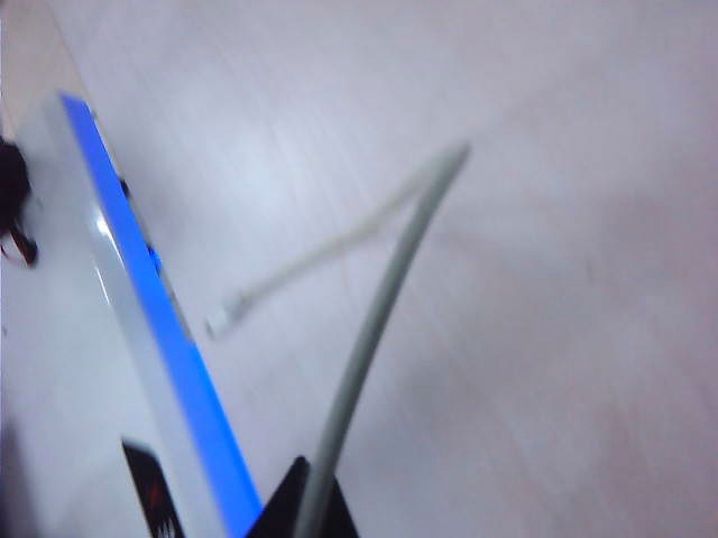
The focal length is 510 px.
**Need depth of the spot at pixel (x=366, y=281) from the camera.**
20.9cm

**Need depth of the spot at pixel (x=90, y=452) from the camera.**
32.4cm

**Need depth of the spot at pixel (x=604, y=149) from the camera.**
15.9cm

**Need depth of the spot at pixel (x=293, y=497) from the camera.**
8.3cm

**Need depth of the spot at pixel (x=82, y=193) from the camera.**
34.1cm

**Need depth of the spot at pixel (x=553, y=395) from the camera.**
16.7cm

